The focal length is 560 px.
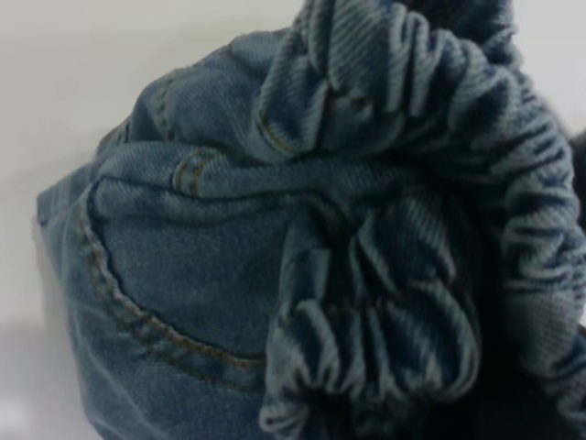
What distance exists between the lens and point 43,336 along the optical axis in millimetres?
304

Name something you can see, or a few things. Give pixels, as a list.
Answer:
- ruched waistband (402, 276)
- stitched back pocket (173, 276)

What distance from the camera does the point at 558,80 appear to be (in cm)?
52.9

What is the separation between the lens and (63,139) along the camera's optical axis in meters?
0.334

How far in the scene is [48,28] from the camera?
0.346m

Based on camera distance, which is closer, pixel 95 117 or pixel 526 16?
pixel 95 117

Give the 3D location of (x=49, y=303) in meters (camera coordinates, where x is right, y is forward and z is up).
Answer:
(-0.136, 0.309, -0.042)

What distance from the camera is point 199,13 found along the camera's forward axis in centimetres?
39.3

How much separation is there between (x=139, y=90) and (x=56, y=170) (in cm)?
7.5

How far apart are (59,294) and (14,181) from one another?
0.069 m

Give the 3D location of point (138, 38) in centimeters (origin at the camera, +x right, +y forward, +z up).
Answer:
(-10.5, 36.9, 12.3)

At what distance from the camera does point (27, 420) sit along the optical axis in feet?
0.957

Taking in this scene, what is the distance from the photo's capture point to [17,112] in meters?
0.327

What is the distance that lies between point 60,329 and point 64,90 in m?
0.143

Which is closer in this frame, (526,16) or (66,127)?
(66,127)

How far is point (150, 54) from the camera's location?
370 millimetres

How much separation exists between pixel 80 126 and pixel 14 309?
0.371ft
